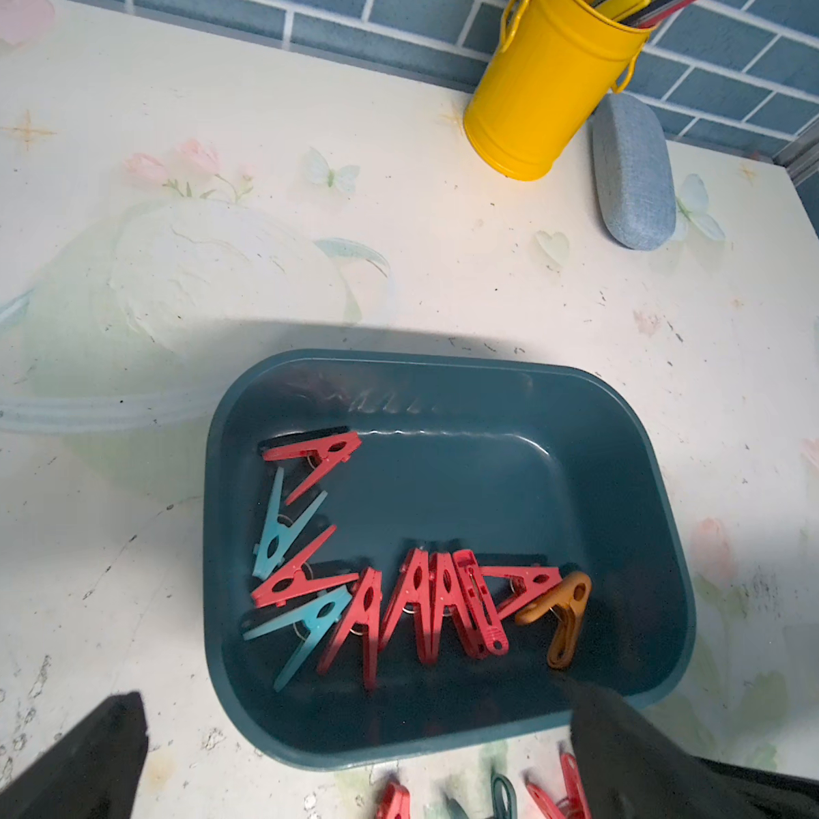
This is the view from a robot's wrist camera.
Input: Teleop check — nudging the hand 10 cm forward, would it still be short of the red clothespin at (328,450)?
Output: Yes.
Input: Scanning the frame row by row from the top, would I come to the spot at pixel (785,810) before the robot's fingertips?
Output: No.
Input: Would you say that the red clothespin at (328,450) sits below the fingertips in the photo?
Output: No.
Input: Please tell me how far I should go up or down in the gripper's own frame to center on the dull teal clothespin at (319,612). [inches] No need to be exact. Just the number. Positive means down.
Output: 4
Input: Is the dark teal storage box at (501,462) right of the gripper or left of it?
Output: right
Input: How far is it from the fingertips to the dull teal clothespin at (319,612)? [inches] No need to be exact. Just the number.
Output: 6
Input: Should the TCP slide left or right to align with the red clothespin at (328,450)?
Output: left
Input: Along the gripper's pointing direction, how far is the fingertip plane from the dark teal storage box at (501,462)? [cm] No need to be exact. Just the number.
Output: 20
